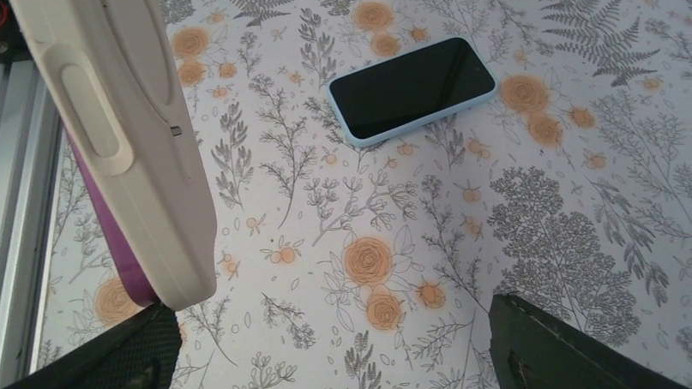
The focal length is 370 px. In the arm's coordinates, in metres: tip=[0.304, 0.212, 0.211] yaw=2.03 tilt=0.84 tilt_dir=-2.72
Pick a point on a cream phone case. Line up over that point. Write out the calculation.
Cream phone case: at (127, 152)
Spot straight below the gripper: (331, 336)
Offset right in the picture ≈ -0.046 m
Offset up in the picture ≈ 0.033 m
Picture right, in the arm's axes = (cos(yaw), sin(yaw)) = (cos(2.03), sin(2.03)) = (-0.443, 0.896)
Picture up, in the arm's axes = (-sin(yaw), cos(yaw)) = (-0.896, -0.443)
Move = offset right × picture right + offset up × picture up = -0.046 × (-0.443, 0.896) + 0.033 × (-0.896, -0.443) = (-0.009, -0.056) m
Goal = tip + move = (0.304, 0.212) + (-0.009, -0.056) = (0.295, 0.156) m
Length of the move = √((-0.009)² + (-0.056)²) = 0.057 m
Lined up before moving (within 0.02 m)? 0.057 ≥ 0.02, so no
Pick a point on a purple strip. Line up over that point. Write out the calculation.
Purple strip: at (120, 255)
Spot straight below the gripper: (331, 336)
Offset right in the picture ≈ -0.052 m
Offset up in the picture ≈ 0.014 m
Picture right, in the arm's axes = (cos(yaw), sin(yaw)) = (cos(2.03), sin(2.03)) = (-0.443, 0.896)
Picture up, in the arm's axes = (-sin(yaw), cos(yaw)) = (-0.896, -0.443)
Move = offset right × picture right + offset up × picture up = -0.052 × (-0.443, 0.896) + 0.014 × (-0.896, -0.443) = (0.010, -0.053) m
Goal = tip + move = (0.304, 0.212) + (0.010, -0.053) = (0.314, 0.159) m
Length of the move = √(0.010² + (-0.053)²) = 0.054 m
Lined up before moving (within 0.02 m)? 0.054 ≥ 0.02, so no
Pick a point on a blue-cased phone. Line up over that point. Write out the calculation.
Blue-cased phone: at (411, 87)
Spot straight below the gripper: (331, 336)
Offset right in the picture ≈ 0.073 m
Offset up in the picture ≈ 0.215 m
Picture right, in the arm's axes = (cos(yaw), sin(yaw)) = (cos(2.03), sin(2.03)) = (-0.443, 0.896)
Picture up, in the arm's axes = (-sin(yaw), cos(yaw)) = (-0.896, -0.443)
Move = offset right × picture right + offset up × picture up = 0.073 × (-0.443, 0.896) + 0.215 × (-0.896, -0.443) = (-0.225, -0.030) m
Goal = tip + move = (0.304, 0.212) + (-0.225, -0.030) = (0.079, 0.182) m
Length of the move = √((-0.225)² + (-0.030)²) = 0.227 m
Lined up before moving (within 0.02 m)? 0.227 ≥ 0.02, so no
